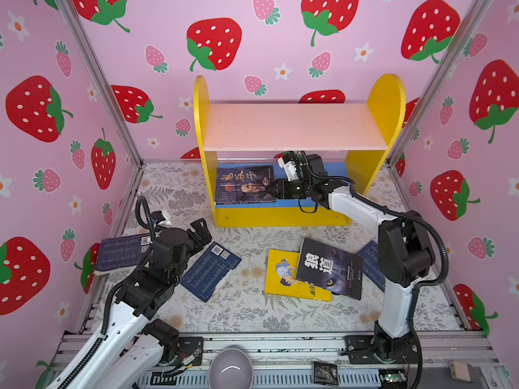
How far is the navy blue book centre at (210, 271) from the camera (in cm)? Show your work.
Real size: about 17.6 cm
Endpoints: (192, 292), (227, 250)
Size in the image = sqrt((227 - 192)^2 + (292 - 250)^2) = 55 px
Focal length: about 270 px
Depth = focal length * real size / size in the image = 270 * 17.6 / 55 = 86.4 cm
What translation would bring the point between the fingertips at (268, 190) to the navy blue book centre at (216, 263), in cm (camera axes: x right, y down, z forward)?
-17.7, 25.2, -0.9
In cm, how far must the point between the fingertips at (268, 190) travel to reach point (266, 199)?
4.3
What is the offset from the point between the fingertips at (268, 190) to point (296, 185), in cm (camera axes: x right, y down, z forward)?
8.2, -1.7, -10.5
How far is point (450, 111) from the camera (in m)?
0.919
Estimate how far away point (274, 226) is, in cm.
102.2
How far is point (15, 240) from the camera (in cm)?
61.9
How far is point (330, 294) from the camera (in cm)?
84.1
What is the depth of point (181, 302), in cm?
84.7
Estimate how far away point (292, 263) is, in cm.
90.0
